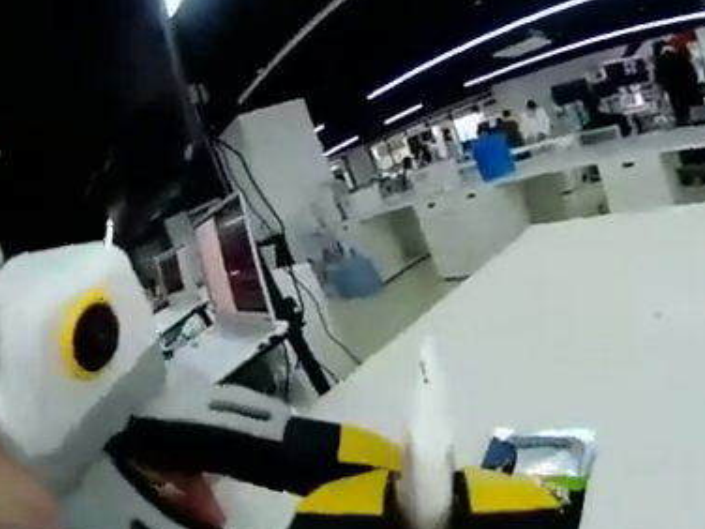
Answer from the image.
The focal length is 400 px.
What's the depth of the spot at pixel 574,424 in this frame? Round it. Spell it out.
thirteen inches

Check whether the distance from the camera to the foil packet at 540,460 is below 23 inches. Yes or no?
yes

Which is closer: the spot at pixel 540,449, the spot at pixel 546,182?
the spot at pixel 540,449

